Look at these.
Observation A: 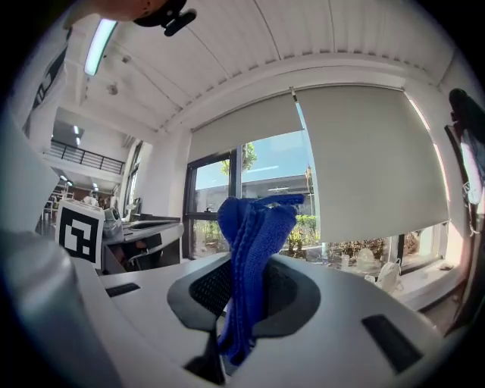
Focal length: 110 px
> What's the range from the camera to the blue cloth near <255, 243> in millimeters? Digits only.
86
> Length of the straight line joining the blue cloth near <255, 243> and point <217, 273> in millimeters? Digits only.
37
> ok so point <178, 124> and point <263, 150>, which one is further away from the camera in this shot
point <178, 124>
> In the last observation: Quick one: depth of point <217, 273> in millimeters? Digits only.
76
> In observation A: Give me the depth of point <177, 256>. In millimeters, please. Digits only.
981
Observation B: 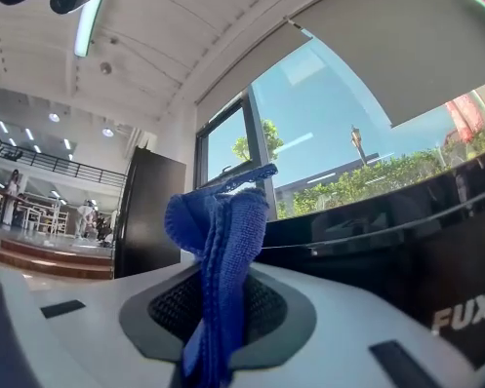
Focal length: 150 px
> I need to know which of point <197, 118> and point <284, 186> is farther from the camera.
point <197, 118>
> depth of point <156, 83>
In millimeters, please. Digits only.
1875
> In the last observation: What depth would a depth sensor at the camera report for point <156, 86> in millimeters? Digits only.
1941
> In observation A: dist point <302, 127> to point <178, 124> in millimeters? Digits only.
2116
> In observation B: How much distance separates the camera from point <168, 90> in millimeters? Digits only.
2087
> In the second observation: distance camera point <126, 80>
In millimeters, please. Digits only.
1614
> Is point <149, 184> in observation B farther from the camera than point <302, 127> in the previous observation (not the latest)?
no
